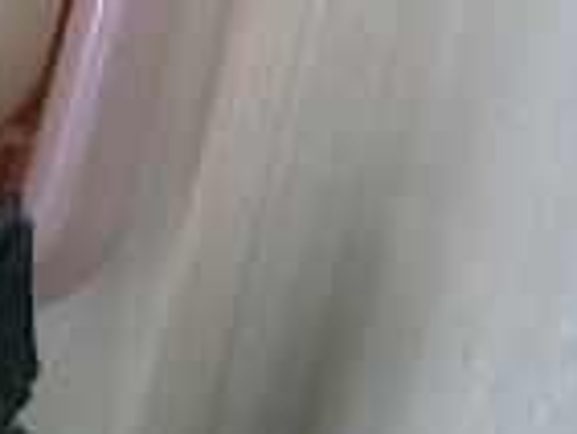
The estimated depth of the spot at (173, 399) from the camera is 14.6 cm.
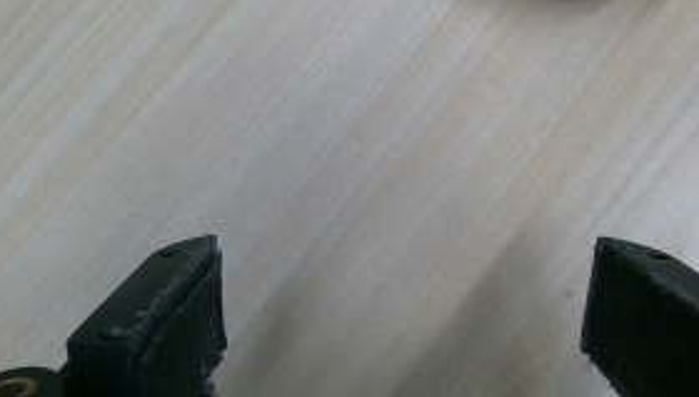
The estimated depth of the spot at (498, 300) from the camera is 12.1 cm.
